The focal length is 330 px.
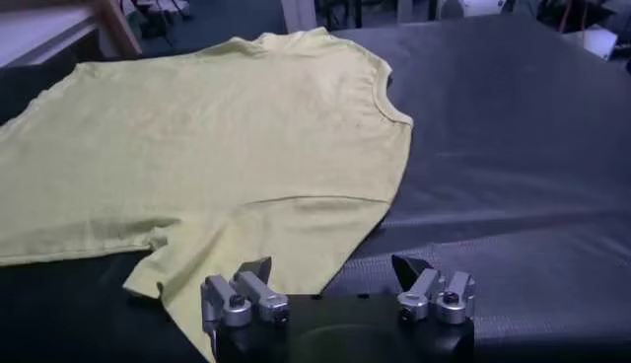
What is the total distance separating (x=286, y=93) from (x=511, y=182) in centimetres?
28.7

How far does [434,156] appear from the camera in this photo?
320 mm

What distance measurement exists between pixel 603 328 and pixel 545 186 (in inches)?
4.75

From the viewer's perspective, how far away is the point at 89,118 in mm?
445

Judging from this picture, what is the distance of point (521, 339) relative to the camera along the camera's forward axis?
19.7 centimetres

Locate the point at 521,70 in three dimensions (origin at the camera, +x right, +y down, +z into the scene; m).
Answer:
(0.261, -0.149, 0.412)

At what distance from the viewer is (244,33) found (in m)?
2.873

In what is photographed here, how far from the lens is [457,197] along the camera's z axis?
280 mm

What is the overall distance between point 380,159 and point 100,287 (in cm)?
26.7

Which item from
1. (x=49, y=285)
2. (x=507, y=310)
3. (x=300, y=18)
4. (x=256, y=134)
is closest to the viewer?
(x=507, y=310)

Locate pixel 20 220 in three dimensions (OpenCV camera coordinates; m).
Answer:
(-0.290, 0.032, 0.315)

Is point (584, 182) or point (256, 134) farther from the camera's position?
point (256, 134)

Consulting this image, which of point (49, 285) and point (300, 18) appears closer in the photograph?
point (49, 285)

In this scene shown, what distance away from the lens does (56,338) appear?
0.232 meters

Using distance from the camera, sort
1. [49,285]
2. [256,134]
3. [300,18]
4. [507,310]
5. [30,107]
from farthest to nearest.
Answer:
[300,18]
[30,107]
[256,134]
[49,285]
[507,310]

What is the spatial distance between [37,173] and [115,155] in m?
0.088

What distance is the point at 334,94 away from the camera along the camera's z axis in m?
0.419

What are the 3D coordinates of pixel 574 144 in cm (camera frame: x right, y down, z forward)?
(24.7, -4.1, 30.9)

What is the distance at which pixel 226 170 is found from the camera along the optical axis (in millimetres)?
335

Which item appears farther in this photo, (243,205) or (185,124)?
(185,124)

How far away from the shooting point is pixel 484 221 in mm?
260

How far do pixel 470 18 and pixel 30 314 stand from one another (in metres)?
0.677

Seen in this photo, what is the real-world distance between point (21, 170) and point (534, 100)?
0.599 meters
